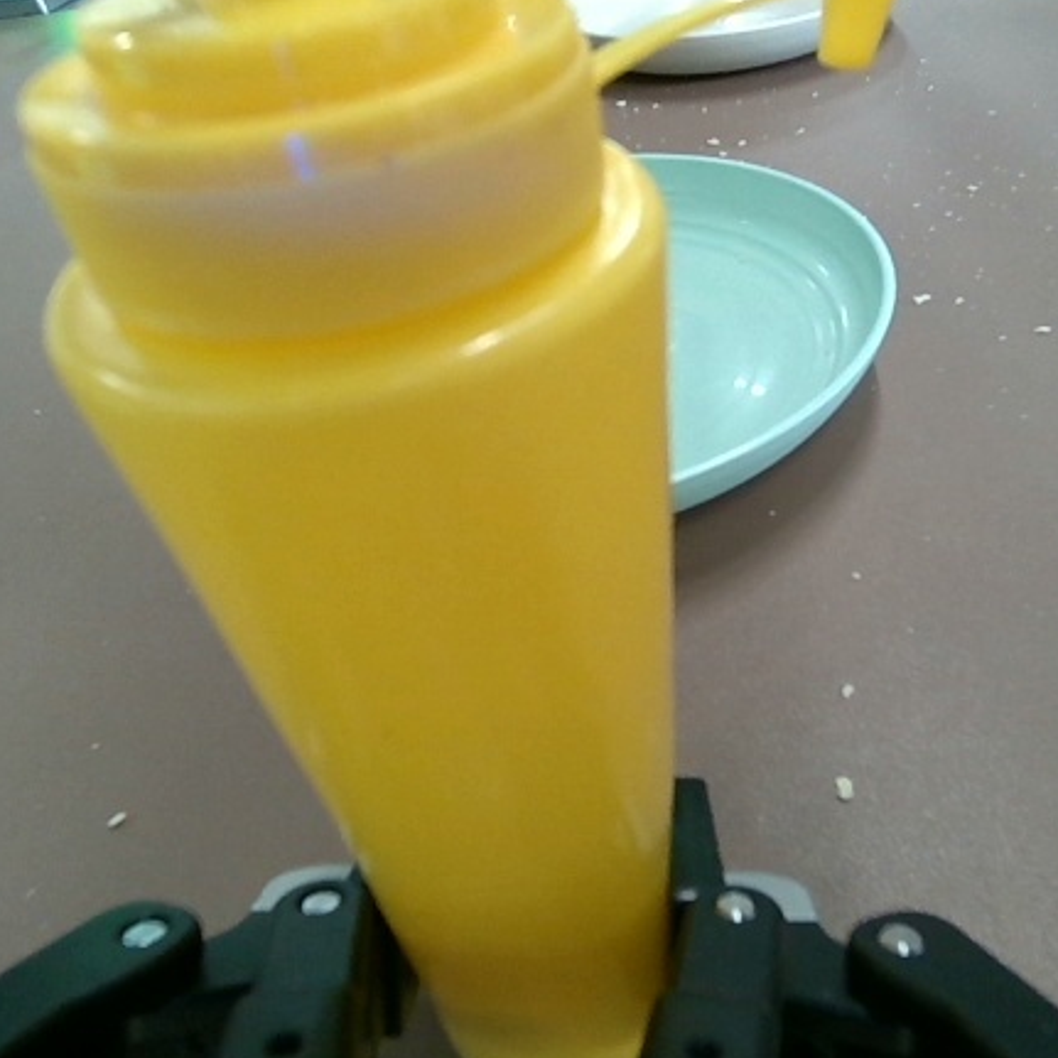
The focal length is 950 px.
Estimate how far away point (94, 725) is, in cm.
21.6
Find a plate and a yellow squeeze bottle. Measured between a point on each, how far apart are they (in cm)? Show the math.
Plate: at (781, 273), depth ≈ 30.7 cm
Yellow squeeze bottle: at (357, 305), depth ≈ 5.5 cm
Difference in the image plane ≈ 8.9 cm
Depth difference = 30.7 - 5.5 = 25.2 cm
Distance = √(difference in the image plane² + depth difference²) = √(8.9² + 25.2²) = 26.7 cm
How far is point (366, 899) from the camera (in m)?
0.12
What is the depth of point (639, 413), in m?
0.07
